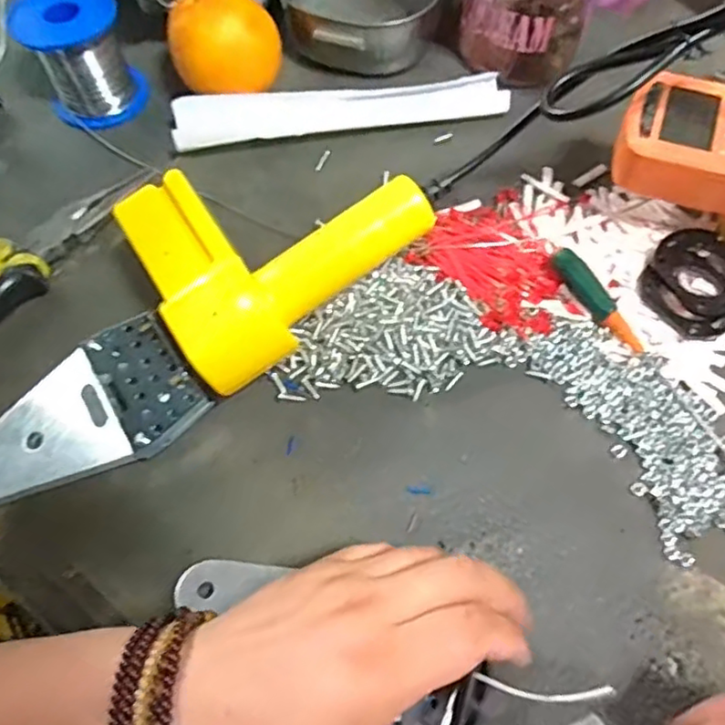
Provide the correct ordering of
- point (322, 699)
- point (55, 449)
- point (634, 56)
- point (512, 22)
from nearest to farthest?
point (322, 699) → point (634, 56) → point (55, 449) → point (512, 22)

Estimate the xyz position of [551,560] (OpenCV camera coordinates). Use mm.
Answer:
(94, 98, 301)

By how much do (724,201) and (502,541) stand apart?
8.59 inches

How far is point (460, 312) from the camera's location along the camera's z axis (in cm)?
36.0

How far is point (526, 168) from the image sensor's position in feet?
1.385

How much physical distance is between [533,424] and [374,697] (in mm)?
176

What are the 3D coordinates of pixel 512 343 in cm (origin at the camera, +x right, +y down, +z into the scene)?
(8.6, -1.1, 35.4)

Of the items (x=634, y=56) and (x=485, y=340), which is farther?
(x=485, y=340)

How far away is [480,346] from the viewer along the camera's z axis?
0.352 metres

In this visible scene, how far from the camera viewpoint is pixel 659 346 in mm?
349

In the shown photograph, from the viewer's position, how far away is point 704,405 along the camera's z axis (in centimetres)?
33.2

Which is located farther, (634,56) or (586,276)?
(586,276)

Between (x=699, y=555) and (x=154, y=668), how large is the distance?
252 millimetres

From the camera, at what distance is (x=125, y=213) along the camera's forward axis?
0.339 metres

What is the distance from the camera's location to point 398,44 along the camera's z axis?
0.456 m

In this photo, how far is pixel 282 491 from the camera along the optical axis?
1.066ft

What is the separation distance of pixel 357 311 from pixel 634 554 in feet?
0.637

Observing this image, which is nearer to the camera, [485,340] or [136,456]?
[136,456]

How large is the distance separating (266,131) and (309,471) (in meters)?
0.236

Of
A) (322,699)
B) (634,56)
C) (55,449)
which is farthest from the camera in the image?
(55,449)

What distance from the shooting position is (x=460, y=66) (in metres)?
0.491

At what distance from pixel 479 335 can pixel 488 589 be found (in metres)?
0.154

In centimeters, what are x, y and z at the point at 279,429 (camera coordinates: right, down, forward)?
(-4.4, 3.7, 33.9)
